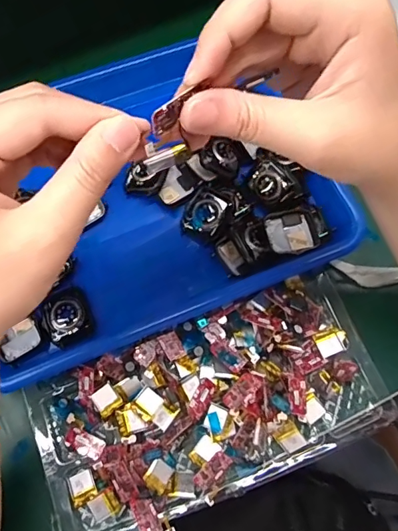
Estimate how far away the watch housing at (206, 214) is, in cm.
38.0
